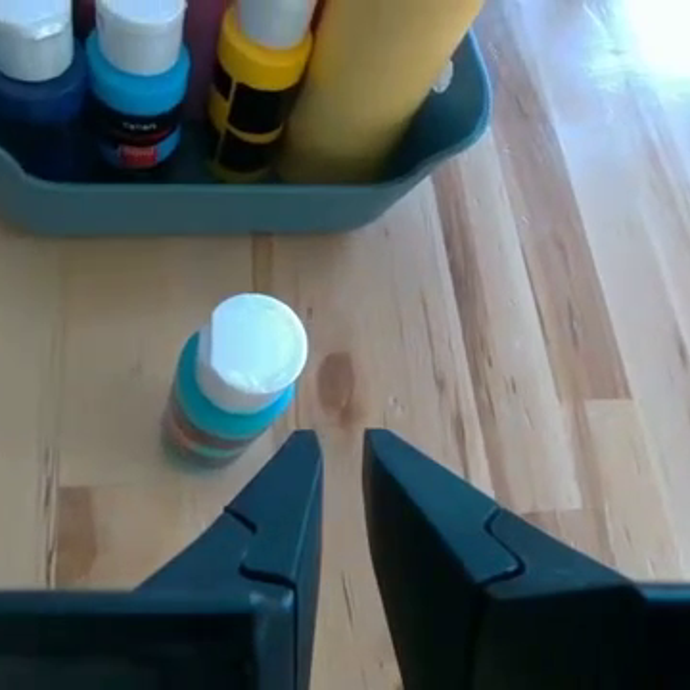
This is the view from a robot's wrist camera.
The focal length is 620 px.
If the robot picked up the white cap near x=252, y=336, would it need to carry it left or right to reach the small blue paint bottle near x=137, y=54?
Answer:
Left.
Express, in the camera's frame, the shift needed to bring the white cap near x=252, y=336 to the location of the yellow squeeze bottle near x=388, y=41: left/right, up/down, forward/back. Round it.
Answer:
Right by 4 centimeters, up by 10 centimeters and forward by 5 centimeters.
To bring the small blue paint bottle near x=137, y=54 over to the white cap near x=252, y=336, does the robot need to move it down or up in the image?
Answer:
Down.
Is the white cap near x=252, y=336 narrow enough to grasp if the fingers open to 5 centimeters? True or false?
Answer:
True.
